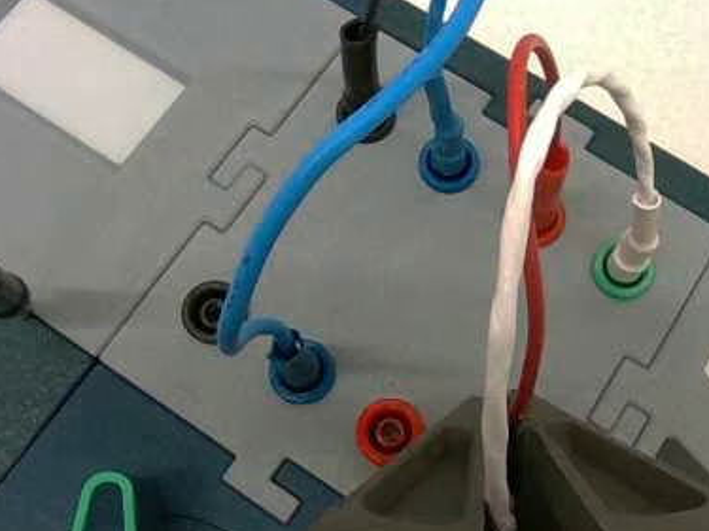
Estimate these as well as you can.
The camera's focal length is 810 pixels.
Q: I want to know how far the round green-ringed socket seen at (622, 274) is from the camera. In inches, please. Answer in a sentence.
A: In this image, the depth of the round green-ringed socket seen at (622, 274) is roughly 6.6 in.
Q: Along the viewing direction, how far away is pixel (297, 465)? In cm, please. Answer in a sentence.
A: The distance from the camera to pixel (297, 465) is 16.8 cm.
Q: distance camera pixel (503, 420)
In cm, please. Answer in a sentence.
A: In camera coordinates, pixel (503, 420) has a depth of 11.6 cm.
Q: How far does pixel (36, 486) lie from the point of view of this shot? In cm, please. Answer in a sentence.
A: Looking through the camera, pixel (36, 486) is about 17.2 cm away.
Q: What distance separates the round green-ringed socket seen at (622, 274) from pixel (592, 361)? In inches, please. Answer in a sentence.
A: As the crow flies, the round green-ringed socket seen at (622, 274) to pixel (592, 361) is 0.8 in.
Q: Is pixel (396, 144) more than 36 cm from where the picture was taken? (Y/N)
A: N
